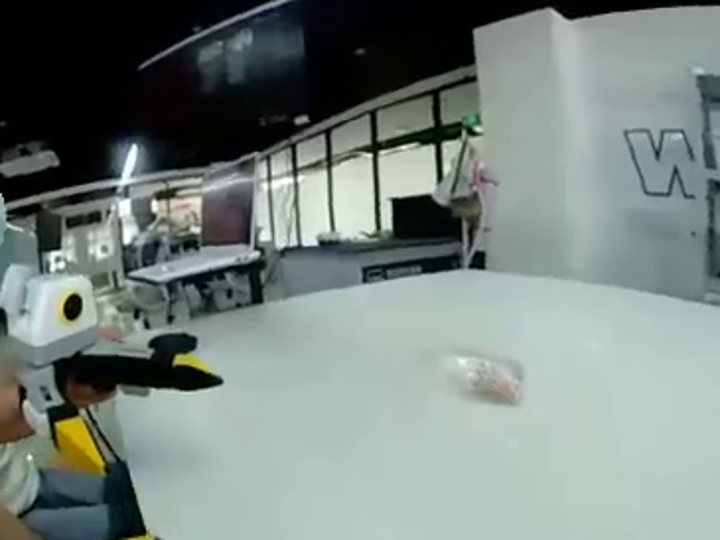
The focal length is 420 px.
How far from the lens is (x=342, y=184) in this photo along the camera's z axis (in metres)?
5.16

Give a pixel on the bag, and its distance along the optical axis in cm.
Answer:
[488, 377], 41.8 cm

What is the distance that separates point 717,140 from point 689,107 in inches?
16.55

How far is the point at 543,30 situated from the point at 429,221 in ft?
6.50

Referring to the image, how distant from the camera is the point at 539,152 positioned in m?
2.59

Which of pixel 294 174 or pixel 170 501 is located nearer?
pixel 170 501

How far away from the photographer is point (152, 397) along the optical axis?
462 mm

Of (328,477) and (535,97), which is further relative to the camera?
(535,97)

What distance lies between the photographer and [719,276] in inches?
63.80

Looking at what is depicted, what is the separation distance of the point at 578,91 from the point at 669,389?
260.4 centimetres

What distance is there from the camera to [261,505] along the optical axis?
238 mm

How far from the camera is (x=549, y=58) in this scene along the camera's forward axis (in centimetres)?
242.4

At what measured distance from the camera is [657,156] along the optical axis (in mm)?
1984

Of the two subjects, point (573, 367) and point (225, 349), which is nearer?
point (573, 367)

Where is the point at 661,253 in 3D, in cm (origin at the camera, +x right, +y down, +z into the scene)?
(177.2, -19.4, 202.0)

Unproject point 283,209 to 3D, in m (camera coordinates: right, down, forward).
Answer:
(-1.037, -0.837, 5.576)

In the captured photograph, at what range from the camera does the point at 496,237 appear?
2.94 m

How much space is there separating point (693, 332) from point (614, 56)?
2.42 meters
